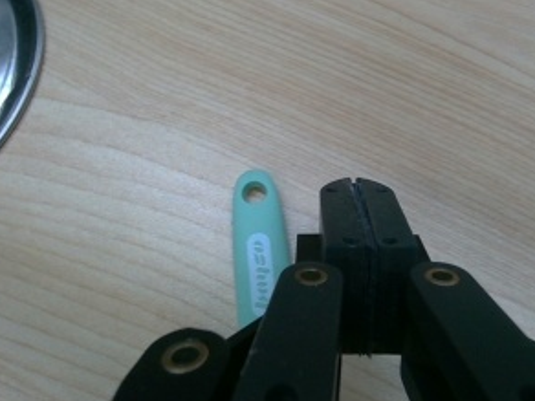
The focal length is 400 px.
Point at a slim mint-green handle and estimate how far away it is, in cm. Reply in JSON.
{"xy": [262, 262], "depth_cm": 12.1}
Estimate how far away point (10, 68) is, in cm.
14.9
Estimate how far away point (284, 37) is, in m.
0.156
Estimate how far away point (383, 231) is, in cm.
8.0
